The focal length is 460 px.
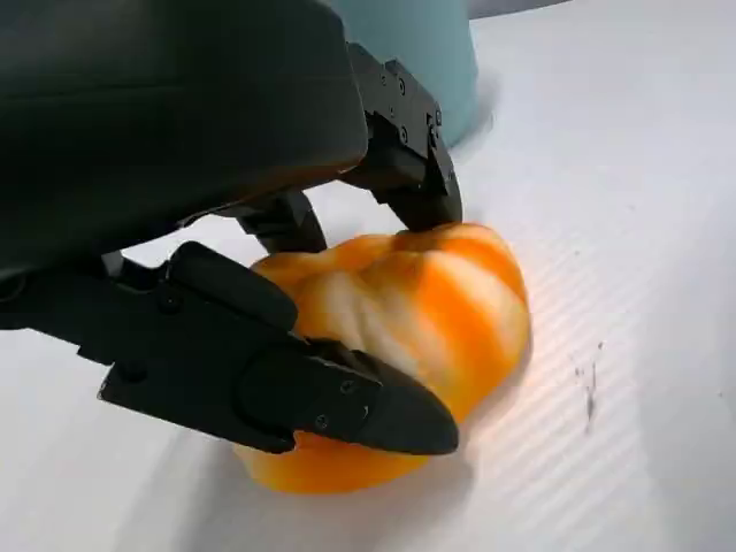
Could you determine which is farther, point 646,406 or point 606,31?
point 606,31

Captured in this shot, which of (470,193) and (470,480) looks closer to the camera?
(470,480)

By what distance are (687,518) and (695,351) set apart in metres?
0.045

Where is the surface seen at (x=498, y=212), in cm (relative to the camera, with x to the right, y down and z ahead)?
(5.2, -2.8, 19.0)

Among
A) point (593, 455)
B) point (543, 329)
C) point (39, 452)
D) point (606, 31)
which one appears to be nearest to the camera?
point (593, 455)

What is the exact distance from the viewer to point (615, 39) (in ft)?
0.812

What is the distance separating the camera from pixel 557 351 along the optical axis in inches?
5.54

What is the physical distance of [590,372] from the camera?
0.435 feet

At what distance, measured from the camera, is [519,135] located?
0.724ft

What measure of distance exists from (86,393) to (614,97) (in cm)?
28.6

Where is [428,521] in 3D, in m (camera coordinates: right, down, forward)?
(0.015, 0.066, 0.122)

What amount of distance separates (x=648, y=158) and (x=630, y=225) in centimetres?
3.9

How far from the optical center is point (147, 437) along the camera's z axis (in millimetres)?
178

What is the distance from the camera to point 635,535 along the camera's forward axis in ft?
0.340

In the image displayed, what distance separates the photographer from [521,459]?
0.124 metres

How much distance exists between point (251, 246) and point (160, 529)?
5.41 inches

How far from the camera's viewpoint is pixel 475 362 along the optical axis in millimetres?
127

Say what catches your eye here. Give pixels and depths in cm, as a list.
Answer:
- orange-and-white bread (403,334): 12.2 cm
